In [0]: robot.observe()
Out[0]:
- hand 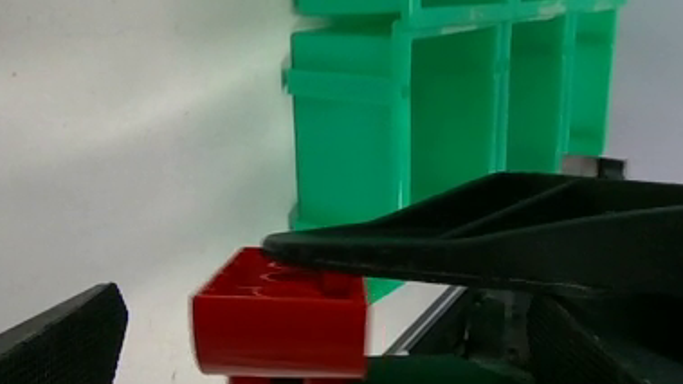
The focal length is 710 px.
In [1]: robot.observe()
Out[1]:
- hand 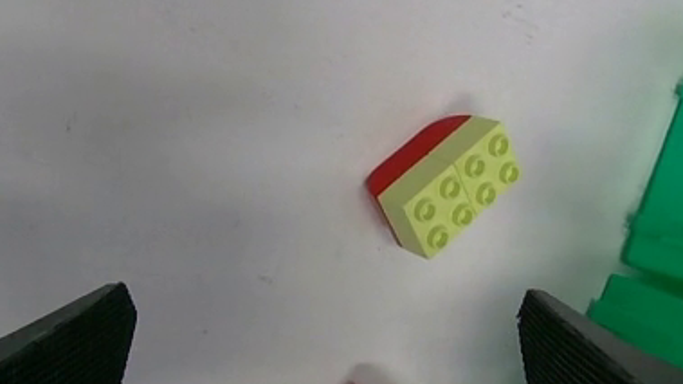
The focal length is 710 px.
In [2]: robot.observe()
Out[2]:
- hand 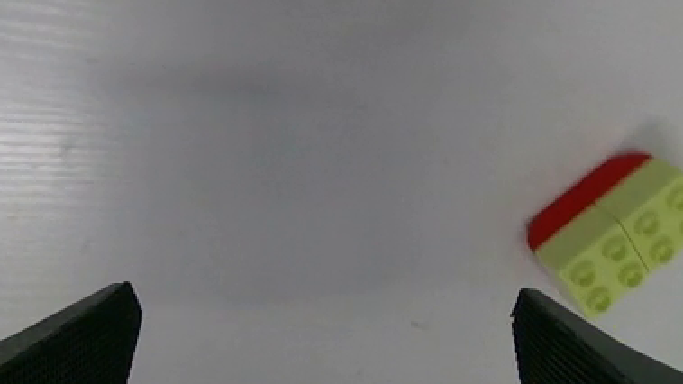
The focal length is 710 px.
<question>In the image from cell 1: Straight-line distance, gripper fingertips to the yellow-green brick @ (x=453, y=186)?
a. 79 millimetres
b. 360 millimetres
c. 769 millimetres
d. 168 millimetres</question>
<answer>d</answer>
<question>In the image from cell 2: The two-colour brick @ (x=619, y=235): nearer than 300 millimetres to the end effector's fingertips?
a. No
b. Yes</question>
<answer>b</answer>
